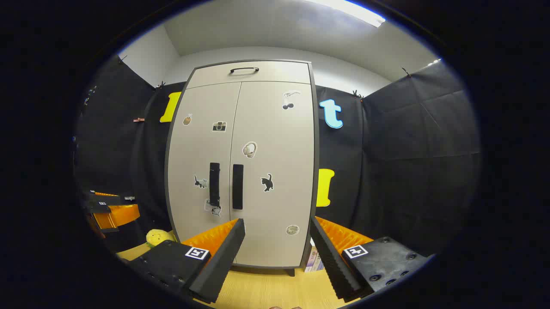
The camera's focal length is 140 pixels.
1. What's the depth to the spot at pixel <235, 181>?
Approximately 36.2 cm
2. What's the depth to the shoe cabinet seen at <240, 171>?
Approximately 36.4 cm
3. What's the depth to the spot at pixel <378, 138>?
Approximately 71.9 cm
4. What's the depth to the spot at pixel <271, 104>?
Approximately 42.2 cm
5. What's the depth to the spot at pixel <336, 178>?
Approximately 87.0 cm
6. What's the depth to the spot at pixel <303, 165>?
Approximately 40.1 cm
